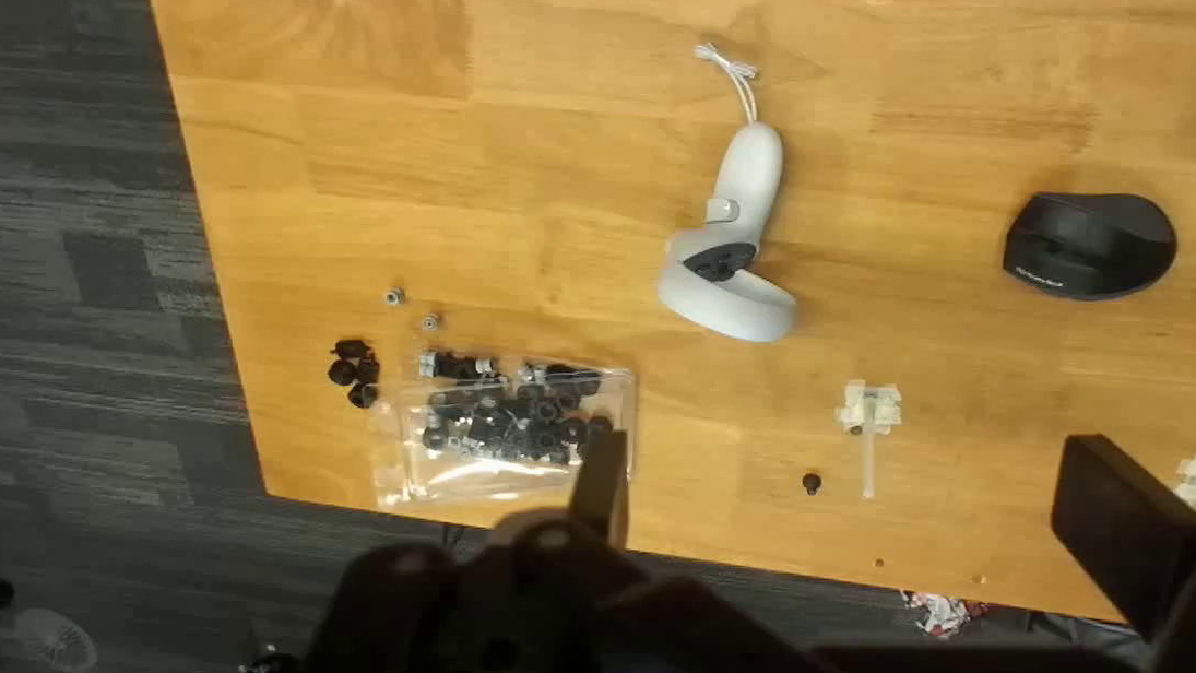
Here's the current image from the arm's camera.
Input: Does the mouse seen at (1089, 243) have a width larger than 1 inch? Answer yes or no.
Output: yes
